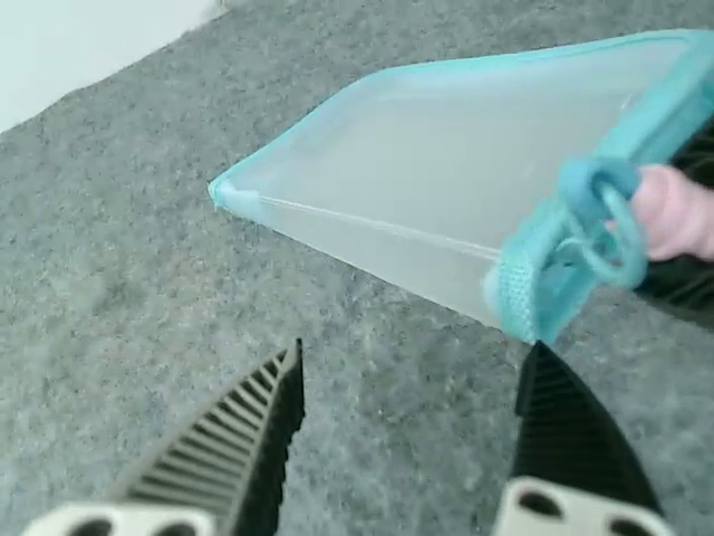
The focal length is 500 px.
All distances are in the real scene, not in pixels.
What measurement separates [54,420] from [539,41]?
0.347 m

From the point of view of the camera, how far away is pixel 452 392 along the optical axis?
0.715 ft

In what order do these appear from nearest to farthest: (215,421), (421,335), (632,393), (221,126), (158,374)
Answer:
1. (215,421)
2. (632,393)
3. (421,335)
4. (158,374)
5. (221,126)

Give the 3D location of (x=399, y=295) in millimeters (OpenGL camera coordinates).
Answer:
(22, -13, -247)

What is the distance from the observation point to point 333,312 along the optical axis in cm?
25.3

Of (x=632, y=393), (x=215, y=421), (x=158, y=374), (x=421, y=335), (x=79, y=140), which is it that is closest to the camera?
(x=215, y=421)

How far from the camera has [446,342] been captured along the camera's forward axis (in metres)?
0.229

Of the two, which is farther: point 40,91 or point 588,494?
point 40,91

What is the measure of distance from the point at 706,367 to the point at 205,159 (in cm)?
29.4

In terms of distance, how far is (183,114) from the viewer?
0.361 metres

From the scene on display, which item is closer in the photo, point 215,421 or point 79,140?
point 215,421

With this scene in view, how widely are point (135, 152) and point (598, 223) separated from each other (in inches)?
12.90

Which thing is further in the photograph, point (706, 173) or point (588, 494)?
point (706, 173)

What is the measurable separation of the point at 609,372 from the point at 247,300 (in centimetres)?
17.5

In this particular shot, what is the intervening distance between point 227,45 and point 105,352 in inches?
9.68

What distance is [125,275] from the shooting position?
302mm

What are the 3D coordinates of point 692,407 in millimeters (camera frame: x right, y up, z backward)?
(128, -53, -192)

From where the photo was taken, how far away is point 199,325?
0.270 meters

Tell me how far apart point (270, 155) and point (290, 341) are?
12.1 cm

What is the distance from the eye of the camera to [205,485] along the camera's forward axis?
8.1cm

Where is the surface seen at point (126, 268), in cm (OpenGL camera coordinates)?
(-13.8, 0.0, -30.4)

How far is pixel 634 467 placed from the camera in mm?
83

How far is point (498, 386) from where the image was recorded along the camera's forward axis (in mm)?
214
